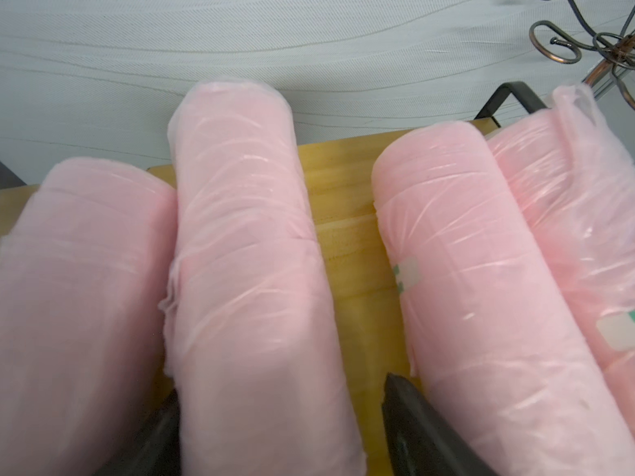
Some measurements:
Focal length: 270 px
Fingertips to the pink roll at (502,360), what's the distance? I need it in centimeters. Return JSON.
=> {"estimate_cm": 6.3}
